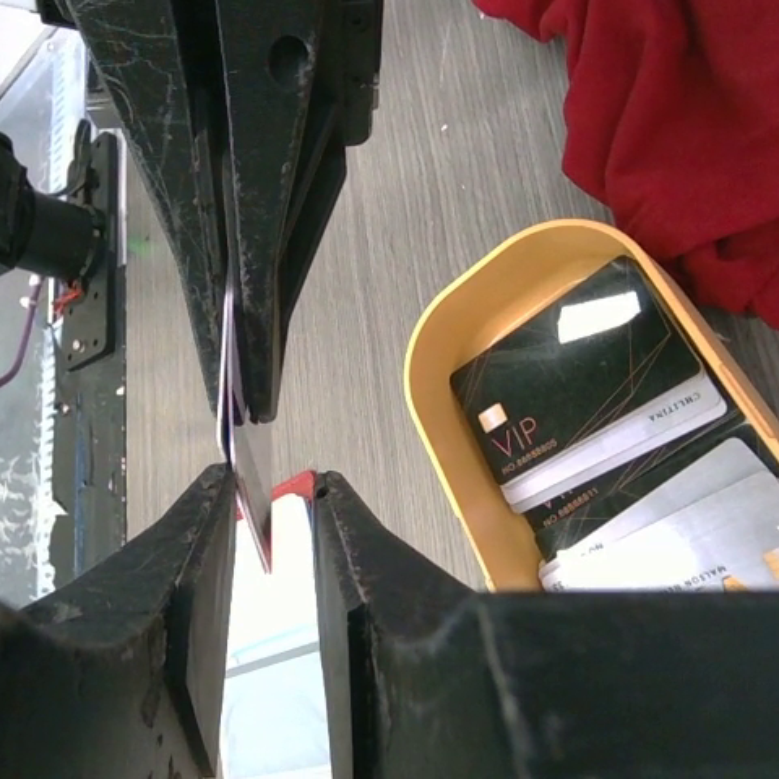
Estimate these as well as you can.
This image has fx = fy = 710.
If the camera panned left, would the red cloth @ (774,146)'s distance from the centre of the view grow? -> Yes.
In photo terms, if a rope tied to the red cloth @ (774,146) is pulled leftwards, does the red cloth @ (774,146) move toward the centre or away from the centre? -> Toward the centre.
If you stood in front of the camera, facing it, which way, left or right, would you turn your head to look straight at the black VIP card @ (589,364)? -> Left.
